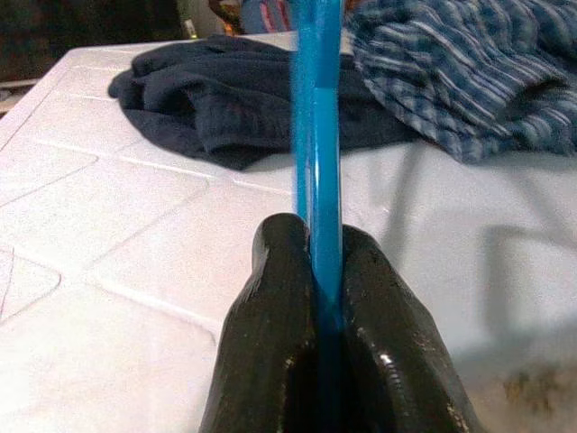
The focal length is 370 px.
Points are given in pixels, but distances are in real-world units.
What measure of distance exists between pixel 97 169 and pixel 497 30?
0.318 m

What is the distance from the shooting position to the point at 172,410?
0.435 feet

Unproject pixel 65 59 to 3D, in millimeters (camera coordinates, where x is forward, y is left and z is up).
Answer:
(654, 404, 282)

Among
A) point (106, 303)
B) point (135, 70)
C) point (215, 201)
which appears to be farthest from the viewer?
point (135, 70)

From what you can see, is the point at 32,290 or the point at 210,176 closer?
the point at 32,290

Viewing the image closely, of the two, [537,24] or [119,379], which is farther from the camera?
[537,24]

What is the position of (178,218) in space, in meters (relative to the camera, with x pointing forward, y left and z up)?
(0.233, 0.072, -0.001)

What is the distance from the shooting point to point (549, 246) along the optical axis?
19.8 centimetres

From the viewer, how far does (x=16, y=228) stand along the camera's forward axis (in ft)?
0.753

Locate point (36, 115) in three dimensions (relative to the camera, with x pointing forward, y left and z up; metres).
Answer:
(0.413, 0.288, 0.116)

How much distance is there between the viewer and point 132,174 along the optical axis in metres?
0.282

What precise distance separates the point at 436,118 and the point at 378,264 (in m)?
0.230

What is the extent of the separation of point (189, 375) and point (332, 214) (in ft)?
0.349

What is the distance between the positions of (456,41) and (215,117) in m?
0.182

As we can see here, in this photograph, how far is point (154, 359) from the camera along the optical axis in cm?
15.0

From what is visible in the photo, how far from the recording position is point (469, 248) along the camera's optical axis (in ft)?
0.654

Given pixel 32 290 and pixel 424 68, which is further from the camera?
pixel 424 68

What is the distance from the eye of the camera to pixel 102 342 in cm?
15.8

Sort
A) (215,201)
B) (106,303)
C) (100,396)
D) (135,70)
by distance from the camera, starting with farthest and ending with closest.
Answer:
(135,70) > (215,201) > (106,303) > (100,396)

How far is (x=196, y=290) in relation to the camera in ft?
0.596

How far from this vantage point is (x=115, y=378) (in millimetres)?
144

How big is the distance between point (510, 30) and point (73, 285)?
32.6cm

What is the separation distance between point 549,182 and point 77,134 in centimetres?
40.6
